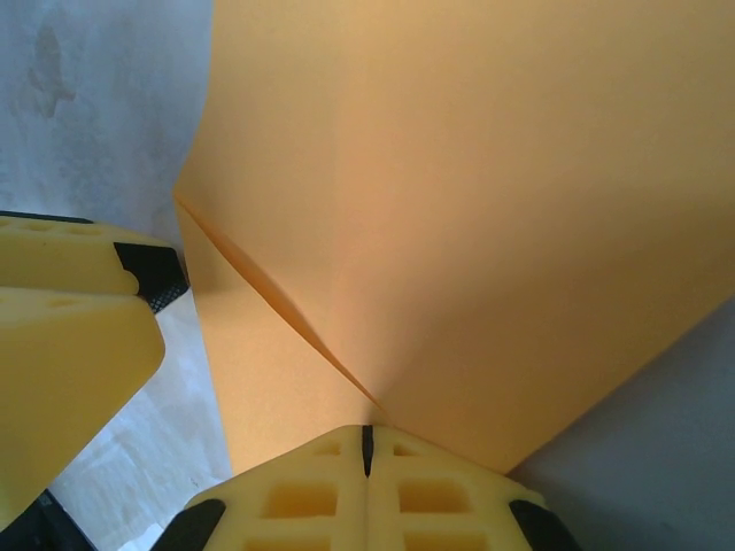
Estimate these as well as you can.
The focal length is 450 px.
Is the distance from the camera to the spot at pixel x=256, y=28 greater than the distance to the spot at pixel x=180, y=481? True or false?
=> false
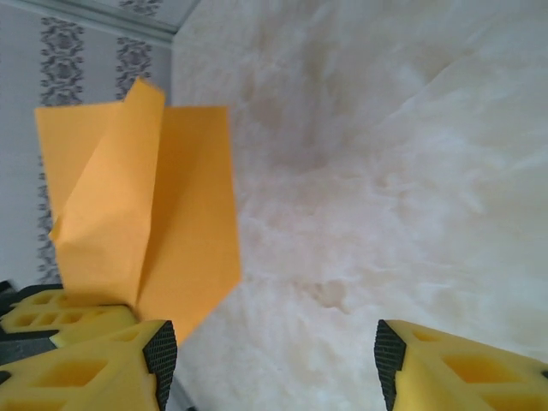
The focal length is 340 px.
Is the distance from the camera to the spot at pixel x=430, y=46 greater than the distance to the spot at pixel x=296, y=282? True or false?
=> false
